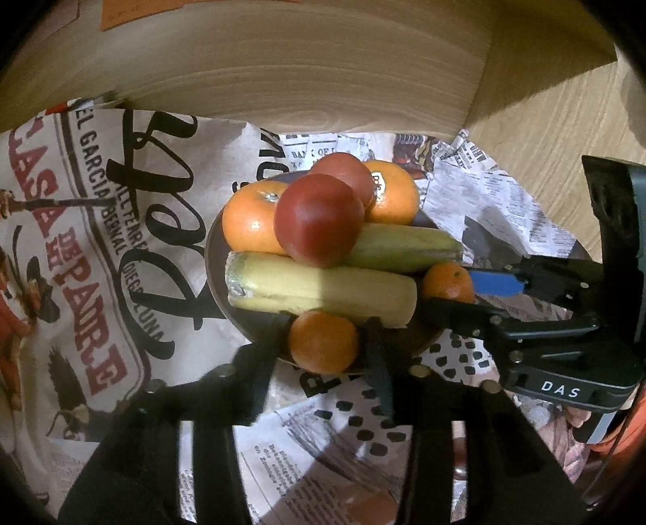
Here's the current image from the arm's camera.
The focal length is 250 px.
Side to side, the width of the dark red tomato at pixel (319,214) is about 4 cm.
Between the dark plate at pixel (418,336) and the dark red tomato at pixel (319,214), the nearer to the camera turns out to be the dark red tomato.
